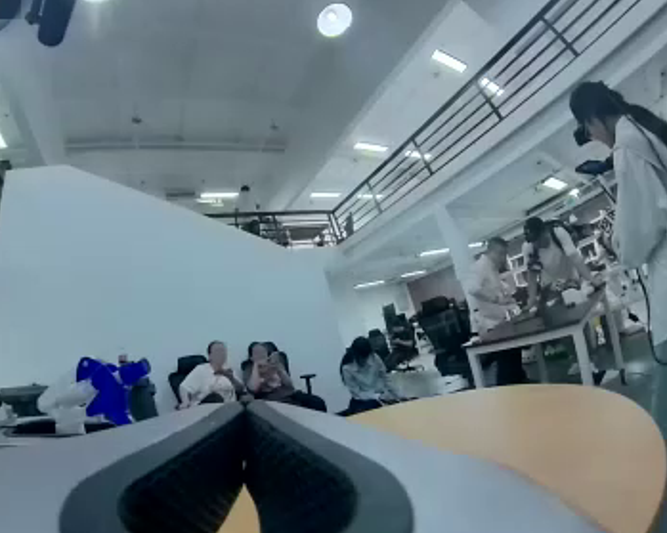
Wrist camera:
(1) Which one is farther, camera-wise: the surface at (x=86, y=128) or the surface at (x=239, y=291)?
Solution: surface at (x=86, y=128)
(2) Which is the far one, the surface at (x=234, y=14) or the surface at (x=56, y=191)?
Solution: surface at (x=234, y=14)
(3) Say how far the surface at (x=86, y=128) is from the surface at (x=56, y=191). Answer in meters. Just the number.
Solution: 2.15
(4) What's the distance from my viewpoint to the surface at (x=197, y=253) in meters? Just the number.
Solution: 2.53
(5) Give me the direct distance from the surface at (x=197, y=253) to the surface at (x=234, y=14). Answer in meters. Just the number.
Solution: 2.92
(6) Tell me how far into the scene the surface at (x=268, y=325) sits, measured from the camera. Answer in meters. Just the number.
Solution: 2.69
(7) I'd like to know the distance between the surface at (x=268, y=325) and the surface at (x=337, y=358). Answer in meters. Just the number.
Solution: 0.84
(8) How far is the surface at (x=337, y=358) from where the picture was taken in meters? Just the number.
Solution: 3.01
